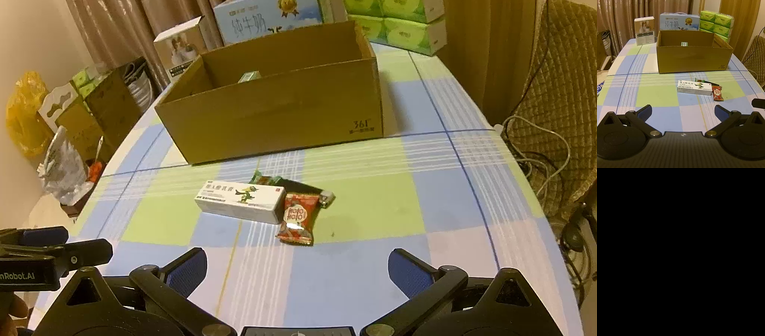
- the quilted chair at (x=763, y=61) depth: 645 mm.
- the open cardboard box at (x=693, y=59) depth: 383 mm.
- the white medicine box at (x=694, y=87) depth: 335 mm.
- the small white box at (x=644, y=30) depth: 528 mm.
